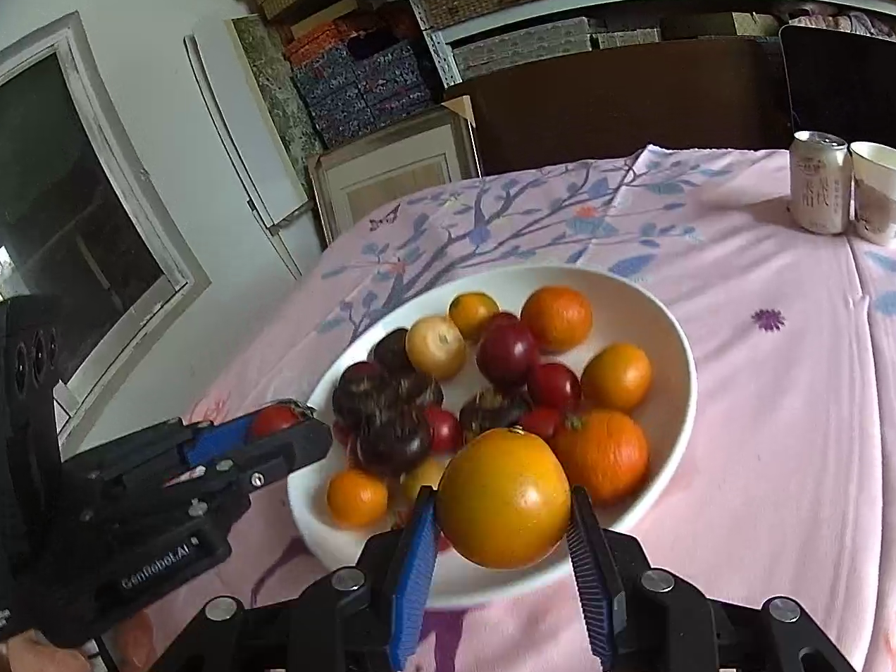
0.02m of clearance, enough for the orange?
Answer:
No
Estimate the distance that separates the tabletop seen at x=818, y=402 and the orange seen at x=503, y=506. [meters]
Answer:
0.212m
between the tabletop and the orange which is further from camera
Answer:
The tabletop
